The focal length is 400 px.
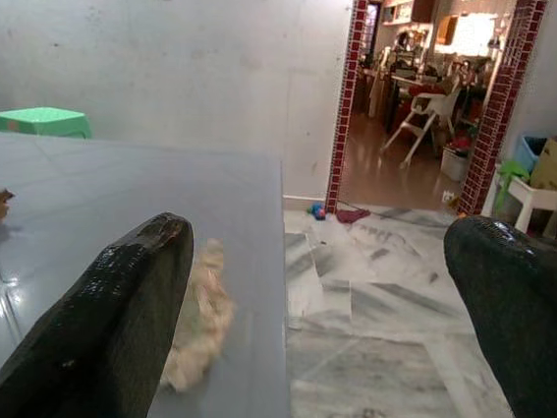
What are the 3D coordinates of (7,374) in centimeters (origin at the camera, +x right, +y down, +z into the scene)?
(-3.9, 2.4, 5.9)

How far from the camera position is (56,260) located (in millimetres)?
379

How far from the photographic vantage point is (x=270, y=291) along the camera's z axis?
0.362 meters

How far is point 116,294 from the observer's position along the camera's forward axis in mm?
64

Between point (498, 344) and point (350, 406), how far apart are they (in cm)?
112.6

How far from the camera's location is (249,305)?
34.0 cm

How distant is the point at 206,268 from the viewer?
313 millimetres

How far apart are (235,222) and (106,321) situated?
0.428 m

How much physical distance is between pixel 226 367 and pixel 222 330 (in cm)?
2.4

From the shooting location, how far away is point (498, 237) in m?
0.083

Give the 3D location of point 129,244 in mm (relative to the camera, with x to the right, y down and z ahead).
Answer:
(-29, 7, 78)

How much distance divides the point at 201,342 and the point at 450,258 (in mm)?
202

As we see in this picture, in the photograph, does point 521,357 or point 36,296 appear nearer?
point 521,357

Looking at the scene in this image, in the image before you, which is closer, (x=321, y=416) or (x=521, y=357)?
(x=521, y=357)

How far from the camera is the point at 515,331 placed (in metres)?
0.075

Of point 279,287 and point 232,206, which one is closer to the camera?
point 279,287

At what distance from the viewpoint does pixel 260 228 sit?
0.479 m

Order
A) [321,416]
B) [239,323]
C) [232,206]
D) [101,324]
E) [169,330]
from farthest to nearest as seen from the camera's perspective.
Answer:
1. [321,416]
2. [232,206]
3. [239,323]
4. [169,330]
5. [101,324]

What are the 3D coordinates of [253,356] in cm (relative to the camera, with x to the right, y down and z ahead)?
(-1.7, 10.4, 28.3)

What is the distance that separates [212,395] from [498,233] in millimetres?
218

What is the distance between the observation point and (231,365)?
274 mm

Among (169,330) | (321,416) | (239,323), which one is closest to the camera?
(169,330)
